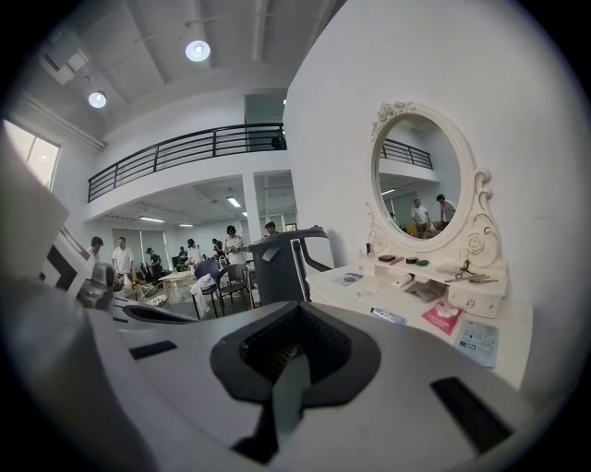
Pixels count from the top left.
What distance is the surface at (221, 150) from the camera at?
Answer:
About 2.50 m
please estimate depth for the surface at (220, 291)
Answer:
About 1.87 m
How far from the camera would you say the surface at (265, 142) is?
Answer:
About 2.76 m
